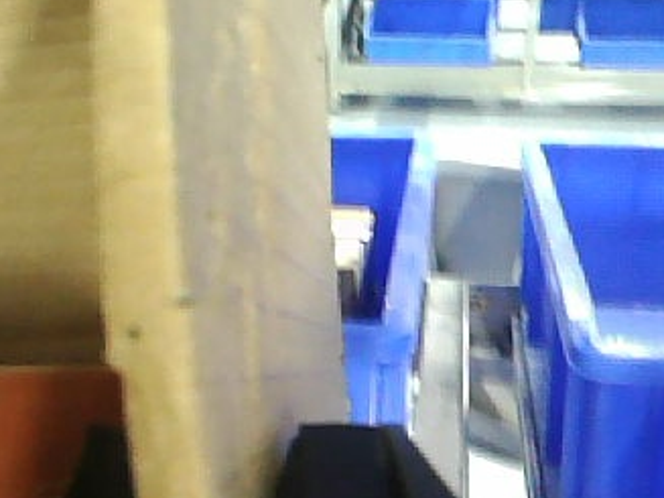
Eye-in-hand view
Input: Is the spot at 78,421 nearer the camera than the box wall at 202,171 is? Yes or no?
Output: No
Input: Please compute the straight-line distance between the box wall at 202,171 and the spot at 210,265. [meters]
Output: Best guess: 0.008 meters.
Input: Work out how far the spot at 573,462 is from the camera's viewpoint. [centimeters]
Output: The spot at 573,462 sits about 59.1 centimeters away.
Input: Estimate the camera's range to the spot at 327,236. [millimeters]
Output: The spot at 327,236 sits about 164 millimeters away.
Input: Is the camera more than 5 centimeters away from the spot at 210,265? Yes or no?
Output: Yes
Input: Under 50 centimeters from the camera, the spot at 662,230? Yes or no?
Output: No
